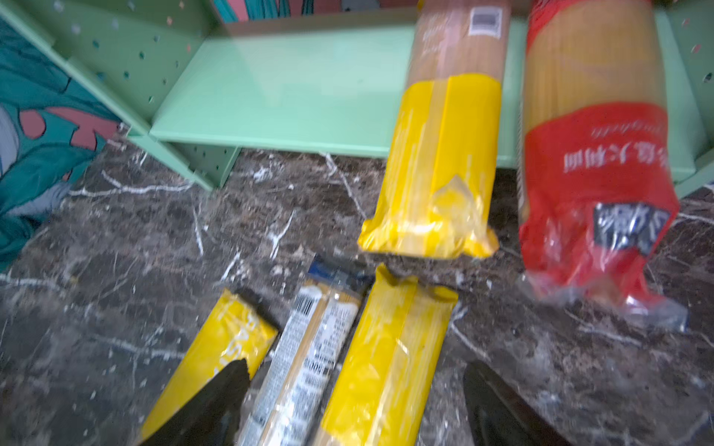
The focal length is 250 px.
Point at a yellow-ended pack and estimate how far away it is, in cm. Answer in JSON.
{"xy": [378, 400], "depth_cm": 22.6}
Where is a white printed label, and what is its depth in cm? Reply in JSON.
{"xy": [487, 16], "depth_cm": 21.0}
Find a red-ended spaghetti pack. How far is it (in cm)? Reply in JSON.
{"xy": [598, 199], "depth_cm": 12.2}
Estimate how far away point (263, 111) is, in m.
0.263
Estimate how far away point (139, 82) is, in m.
0.284
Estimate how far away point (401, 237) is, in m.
0.151
